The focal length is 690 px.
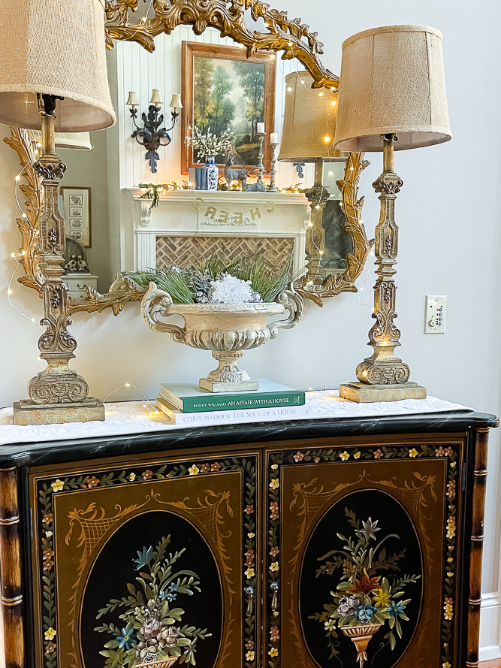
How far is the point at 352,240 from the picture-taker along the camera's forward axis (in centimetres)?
202

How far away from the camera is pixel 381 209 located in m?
1.81

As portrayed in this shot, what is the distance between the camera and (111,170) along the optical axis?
1.78 meters

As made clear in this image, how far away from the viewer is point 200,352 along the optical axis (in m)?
1.93

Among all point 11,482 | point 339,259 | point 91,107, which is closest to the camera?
point 11,482

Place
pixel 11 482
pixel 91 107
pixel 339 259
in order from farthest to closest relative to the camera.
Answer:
pixel 339 259
pixel 91 107
pixel 11 482

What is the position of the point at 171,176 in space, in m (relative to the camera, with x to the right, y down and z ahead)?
(-0.20, -0.40, 1.82)

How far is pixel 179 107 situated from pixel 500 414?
140 centimetres

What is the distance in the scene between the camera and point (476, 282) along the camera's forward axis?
223 centimetres

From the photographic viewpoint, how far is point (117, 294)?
1.81m

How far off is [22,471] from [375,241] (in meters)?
1.10

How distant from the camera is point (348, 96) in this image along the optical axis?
1.73 meters

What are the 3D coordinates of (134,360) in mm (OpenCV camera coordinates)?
(-314, 72, 1884)

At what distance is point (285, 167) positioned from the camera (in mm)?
1923

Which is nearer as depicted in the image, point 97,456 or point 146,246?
point 97,456

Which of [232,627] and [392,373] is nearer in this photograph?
[232,627]

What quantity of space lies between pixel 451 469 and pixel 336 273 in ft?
2.20

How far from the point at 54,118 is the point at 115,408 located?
67 centimetres

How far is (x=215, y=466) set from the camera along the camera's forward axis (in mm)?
1460

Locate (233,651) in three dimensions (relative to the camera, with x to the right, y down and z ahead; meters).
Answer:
(-0.04, 0.71, 1.51)

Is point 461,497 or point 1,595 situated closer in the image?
point 1,595

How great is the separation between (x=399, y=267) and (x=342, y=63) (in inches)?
24.5

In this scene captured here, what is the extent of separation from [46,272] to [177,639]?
0.84m
